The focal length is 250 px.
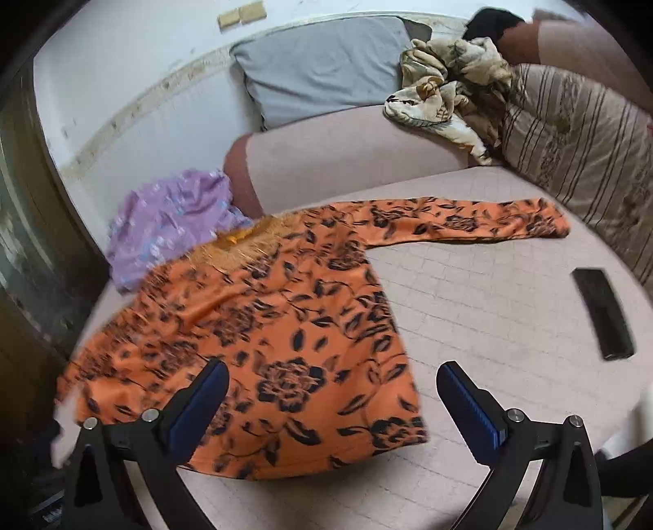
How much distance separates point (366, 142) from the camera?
54.9cm

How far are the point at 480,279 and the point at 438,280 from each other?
63 mm

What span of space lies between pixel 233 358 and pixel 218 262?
239 millimetres

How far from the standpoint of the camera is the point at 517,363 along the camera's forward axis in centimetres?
20.4

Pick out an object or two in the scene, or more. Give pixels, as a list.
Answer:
- black phone (604,313)
- striped cushion (579,146)

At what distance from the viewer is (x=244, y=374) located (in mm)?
269

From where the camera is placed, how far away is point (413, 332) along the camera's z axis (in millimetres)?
274

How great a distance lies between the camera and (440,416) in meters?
0.195

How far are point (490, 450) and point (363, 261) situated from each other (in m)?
0.317

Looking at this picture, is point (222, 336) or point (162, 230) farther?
point (162, 230)

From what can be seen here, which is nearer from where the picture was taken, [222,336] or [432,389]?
[432,389]

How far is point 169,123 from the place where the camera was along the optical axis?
63.6 centimetres

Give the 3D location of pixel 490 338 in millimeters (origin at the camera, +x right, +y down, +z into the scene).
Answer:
(183, 62, 237)

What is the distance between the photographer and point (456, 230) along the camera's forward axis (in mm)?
371

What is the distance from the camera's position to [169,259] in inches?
20.15

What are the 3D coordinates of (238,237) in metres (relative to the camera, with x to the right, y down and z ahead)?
(-0.200, -0.103, 0.520)

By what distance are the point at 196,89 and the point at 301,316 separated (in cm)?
88.5

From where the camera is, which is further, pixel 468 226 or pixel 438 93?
pixel 438 93
